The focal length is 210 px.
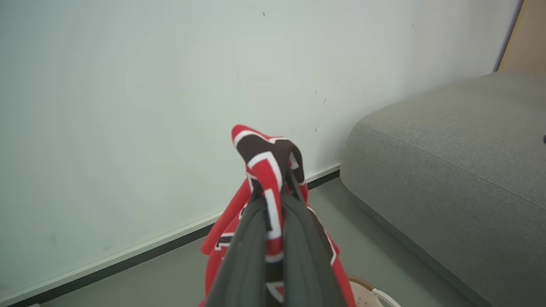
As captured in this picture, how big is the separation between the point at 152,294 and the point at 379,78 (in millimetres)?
951

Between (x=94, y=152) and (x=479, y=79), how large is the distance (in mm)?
1248

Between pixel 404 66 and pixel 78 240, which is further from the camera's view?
pixel 404 66

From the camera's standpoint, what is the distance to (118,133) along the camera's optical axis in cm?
43.2

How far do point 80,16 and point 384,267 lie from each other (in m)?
0.860

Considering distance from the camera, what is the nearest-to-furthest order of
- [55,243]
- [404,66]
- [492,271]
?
[492,271]
[55,243]
[404,66]

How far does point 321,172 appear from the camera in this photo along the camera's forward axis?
0.782 meters

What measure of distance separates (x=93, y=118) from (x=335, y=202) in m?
0.722

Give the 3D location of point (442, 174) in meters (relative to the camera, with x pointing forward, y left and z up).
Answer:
(0.404, -0.340, -0.024)

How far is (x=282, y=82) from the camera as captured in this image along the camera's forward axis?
55.5 cm

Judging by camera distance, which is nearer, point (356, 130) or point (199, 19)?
point (199, 19)

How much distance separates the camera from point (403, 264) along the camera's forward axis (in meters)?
0.546

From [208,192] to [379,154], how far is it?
47.8 centimetres

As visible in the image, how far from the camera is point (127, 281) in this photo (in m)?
0.537

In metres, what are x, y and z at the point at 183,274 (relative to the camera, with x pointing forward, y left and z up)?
(0.554, 0.251, -0.308)

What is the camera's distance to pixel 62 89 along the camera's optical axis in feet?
1.171

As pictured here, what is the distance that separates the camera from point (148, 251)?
585 millimetres

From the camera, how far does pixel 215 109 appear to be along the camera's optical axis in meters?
0.505

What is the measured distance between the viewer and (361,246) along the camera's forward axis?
0.600m

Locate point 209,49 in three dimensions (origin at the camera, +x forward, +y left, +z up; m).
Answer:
(0.441, 0.141, 0.248)

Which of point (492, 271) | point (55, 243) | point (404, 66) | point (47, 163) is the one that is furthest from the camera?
point (404, 66)

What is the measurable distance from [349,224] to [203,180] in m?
0.478
